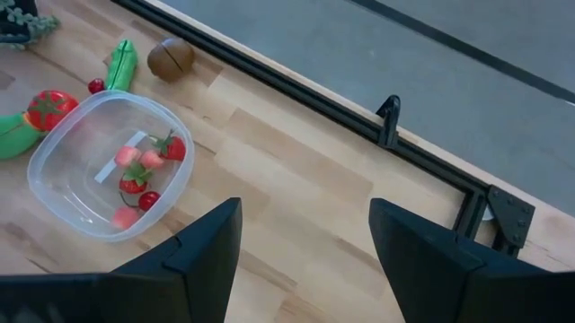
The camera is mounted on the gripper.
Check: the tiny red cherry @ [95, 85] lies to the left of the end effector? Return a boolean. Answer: True
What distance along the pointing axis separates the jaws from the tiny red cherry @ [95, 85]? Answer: About 320 mm
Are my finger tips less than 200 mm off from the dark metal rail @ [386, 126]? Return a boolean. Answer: False
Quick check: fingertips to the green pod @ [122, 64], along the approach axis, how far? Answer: About 336 mm
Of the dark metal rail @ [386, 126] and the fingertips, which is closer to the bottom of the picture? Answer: The fingertips
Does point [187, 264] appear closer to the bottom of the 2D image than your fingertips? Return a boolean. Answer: True
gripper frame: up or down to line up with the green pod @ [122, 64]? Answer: Up
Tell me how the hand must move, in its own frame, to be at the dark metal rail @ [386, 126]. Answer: Right by 124 mm, down by 38 mm and forward by 290 mm
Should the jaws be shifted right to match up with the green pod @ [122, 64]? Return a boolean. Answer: False
